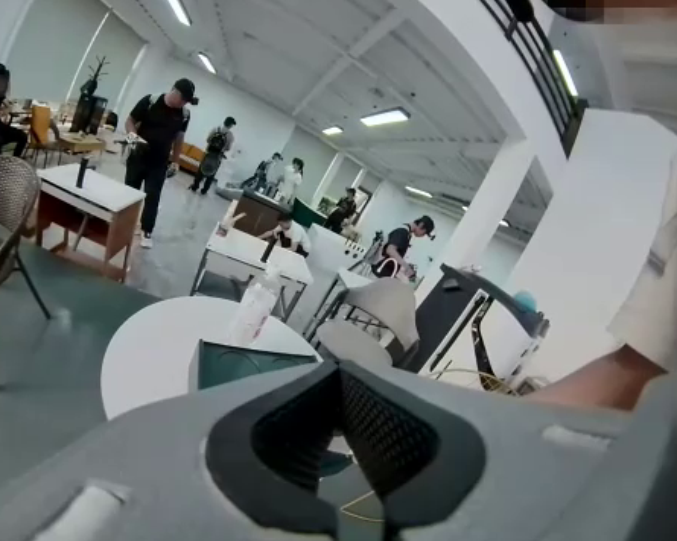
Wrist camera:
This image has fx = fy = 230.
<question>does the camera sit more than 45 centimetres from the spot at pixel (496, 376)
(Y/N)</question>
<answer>Y</answer>
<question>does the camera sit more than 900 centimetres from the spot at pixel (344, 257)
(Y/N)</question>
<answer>N</answer>
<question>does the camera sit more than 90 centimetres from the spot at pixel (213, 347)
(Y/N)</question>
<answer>N</answer>
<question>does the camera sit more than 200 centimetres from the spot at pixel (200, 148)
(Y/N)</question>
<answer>Y</answer>
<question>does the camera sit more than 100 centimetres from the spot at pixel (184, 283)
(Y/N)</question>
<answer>Y</answer>
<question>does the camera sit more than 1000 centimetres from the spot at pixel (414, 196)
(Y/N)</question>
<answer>N</answer>
